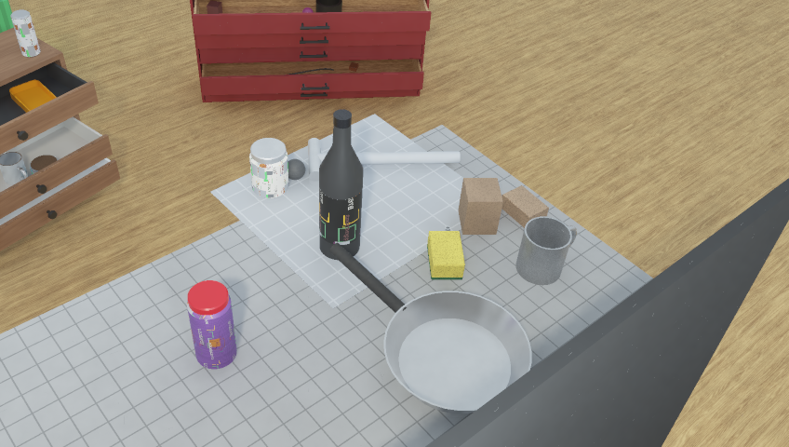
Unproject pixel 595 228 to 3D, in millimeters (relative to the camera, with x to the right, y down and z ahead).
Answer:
(697, 18, 2728)

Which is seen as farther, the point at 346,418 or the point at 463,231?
the point at 463,231

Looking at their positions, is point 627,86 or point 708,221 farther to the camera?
point 627,86

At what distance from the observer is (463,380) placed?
1275 mm

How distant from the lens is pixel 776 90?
3.444 m

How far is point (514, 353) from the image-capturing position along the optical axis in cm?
130.6

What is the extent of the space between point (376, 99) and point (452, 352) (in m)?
2.030

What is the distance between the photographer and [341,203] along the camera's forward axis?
1358 millimetres

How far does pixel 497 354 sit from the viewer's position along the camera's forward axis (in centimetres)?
131.8

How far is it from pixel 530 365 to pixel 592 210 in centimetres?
163.6

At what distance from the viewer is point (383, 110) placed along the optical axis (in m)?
3.153

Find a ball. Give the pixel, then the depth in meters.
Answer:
(296, 169), 1.580 meters

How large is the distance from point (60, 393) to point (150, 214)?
1.484 m

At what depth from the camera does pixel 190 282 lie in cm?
139.4

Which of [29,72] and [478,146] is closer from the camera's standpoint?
[29,72]

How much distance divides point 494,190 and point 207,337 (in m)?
0.605

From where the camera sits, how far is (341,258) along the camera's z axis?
4.496ft

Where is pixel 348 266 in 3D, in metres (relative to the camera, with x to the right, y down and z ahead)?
(-0.080, 0.075, 1.366)

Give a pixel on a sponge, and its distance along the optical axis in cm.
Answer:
[446,255], 142.4 cm
